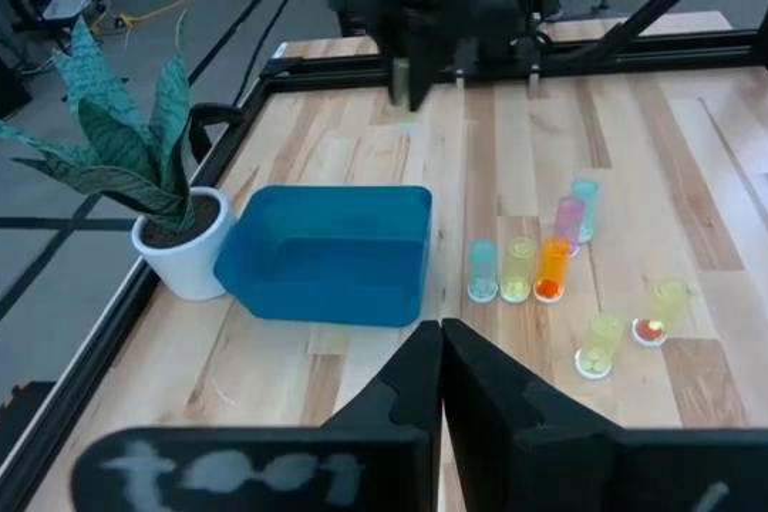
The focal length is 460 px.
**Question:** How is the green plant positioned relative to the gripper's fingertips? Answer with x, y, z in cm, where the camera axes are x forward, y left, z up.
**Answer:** (23.2, 21.7, 8.8)

